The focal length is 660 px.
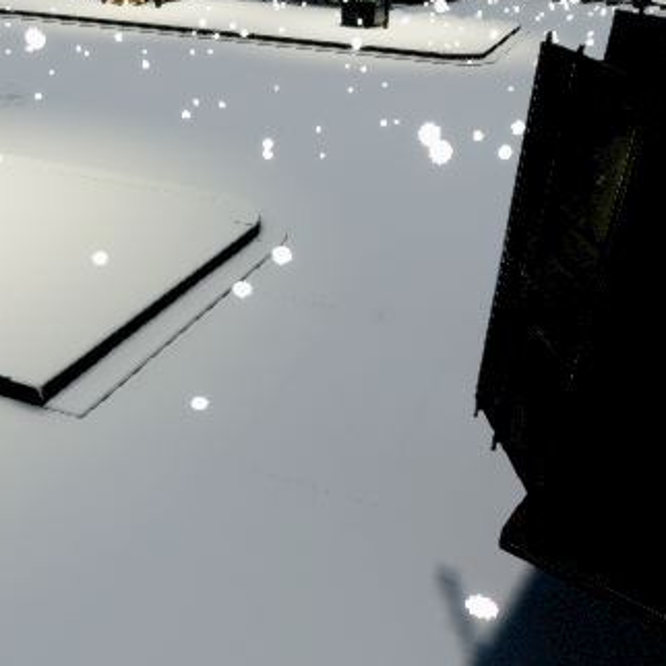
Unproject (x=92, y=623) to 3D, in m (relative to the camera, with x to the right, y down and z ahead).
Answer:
(-1.61, 1.95, 4.30)

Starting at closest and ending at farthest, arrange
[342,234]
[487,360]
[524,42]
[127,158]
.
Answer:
[487,360] < [342,234] < [127,158] < [524,42]

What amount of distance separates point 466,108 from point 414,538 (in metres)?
14.8

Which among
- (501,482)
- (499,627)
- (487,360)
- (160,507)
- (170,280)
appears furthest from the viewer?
(170,280)

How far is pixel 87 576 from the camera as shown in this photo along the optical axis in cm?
463

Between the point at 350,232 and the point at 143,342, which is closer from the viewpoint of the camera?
the point at 143,342

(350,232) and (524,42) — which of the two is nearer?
(350,232)

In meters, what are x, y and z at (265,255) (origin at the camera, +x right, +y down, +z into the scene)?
(-0.92, -1.04, 9.29)

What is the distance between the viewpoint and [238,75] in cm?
2017

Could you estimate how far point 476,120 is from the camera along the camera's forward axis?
16.5 metres

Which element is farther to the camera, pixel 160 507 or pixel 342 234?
pixel 342 234

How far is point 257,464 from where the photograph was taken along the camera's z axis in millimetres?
5694

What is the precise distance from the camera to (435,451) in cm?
590

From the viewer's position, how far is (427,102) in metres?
18.0

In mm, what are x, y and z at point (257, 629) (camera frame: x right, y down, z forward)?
(-502, 1994, 4278)

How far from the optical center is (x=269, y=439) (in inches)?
236

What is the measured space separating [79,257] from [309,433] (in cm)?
432

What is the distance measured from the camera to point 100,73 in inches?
778

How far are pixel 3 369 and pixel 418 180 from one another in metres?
8.31

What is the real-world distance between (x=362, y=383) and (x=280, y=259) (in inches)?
82.3

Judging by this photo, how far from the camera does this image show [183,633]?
4240mm

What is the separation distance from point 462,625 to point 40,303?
5.72 metres

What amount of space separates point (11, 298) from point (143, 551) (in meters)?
4.06
